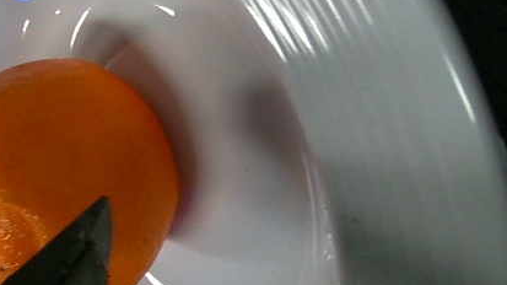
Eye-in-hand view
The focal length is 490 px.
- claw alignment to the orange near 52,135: 1.9 inches left, 0.1 inches up.
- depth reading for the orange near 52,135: 4.6 inches.
